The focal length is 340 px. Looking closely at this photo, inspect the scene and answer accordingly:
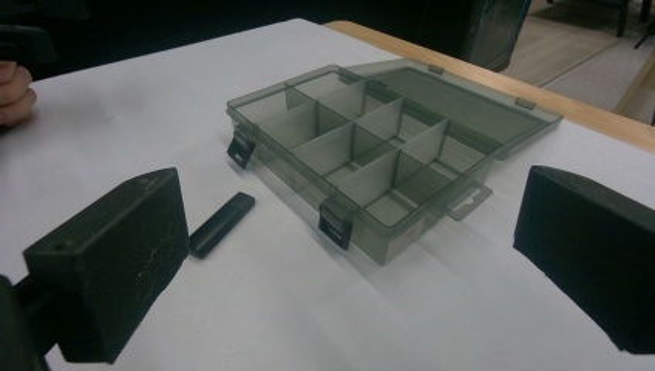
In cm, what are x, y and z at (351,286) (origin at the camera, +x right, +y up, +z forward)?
(1.6, -6.2, 20.6)

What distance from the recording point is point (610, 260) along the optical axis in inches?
2.46

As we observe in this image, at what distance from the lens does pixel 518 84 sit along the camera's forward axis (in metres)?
0.446

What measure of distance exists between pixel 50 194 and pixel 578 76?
243.7 cm

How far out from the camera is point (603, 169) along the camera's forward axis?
0.288 m

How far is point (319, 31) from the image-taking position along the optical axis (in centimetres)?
55.7

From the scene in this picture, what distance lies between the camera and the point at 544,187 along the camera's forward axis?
7.8 cm

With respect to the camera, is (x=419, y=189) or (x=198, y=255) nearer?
(x=198, y=255)

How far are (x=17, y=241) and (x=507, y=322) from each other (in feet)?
1.070

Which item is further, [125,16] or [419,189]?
[125,16]

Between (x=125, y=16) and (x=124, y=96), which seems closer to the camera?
(x=124, y=96)

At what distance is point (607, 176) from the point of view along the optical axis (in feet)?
0.922

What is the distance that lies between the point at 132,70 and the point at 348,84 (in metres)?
0.310

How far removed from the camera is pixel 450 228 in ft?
0.795

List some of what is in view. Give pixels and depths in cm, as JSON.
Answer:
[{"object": "black bar", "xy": [223, 224], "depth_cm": 23.6}]

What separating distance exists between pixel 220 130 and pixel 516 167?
281 mm

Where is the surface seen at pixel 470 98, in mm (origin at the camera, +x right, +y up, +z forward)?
(159, 97, 368)

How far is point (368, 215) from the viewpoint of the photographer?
0.646 feet
